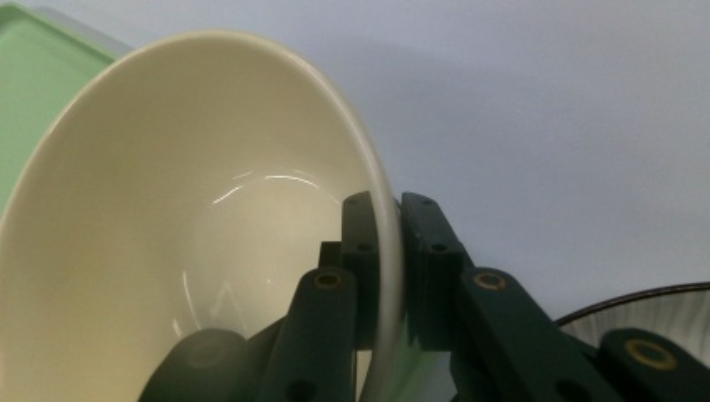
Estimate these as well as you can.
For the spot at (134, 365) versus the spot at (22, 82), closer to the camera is the spot at (134, 365).
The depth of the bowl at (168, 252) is 0.150 metres.
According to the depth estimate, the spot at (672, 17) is 0.123 metres from the camera.
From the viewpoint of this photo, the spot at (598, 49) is 0.127 metres away.
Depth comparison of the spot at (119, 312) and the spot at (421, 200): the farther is the spot at (119, 312).
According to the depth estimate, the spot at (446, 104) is 0.140 metres from the camera.
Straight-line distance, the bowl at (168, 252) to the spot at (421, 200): 0.110 metres.
